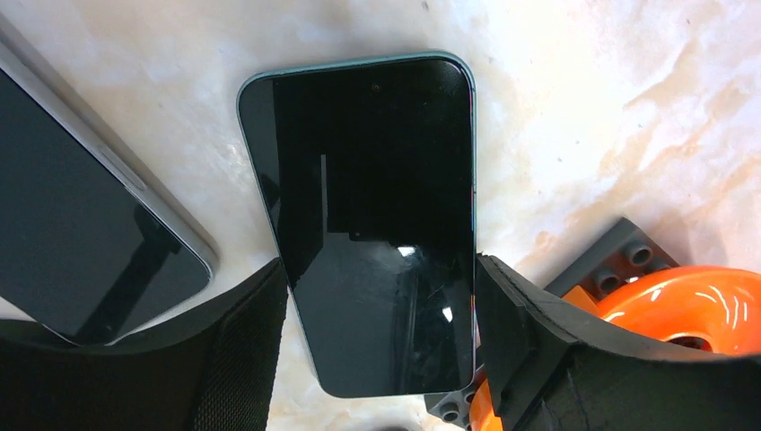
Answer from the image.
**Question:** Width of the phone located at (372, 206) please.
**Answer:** I'd say 7 cm.

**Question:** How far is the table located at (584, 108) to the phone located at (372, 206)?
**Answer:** Roughly 8 cm.

